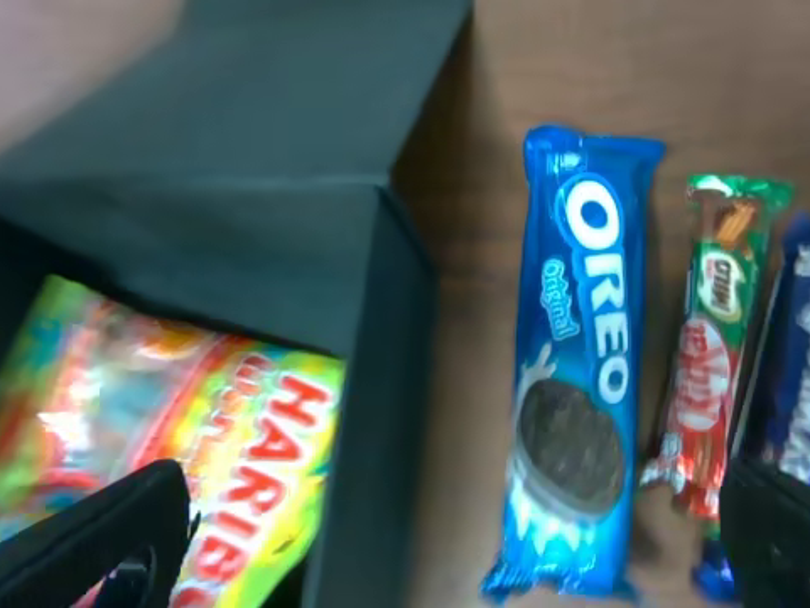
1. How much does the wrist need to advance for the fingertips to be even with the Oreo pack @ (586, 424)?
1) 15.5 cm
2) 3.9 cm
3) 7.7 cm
3) 7.7 cm
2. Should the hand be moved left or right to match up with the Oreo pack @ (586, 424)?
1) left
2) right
2) right
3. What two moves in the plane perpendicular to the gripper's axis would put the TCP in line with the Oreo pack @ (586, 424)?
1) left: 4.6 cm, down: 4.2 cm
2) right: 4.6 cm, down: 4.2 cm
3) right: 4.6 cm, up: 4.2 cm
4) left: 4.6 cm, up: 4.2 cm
2) right: 4.6 cm, down: 4.2 cm
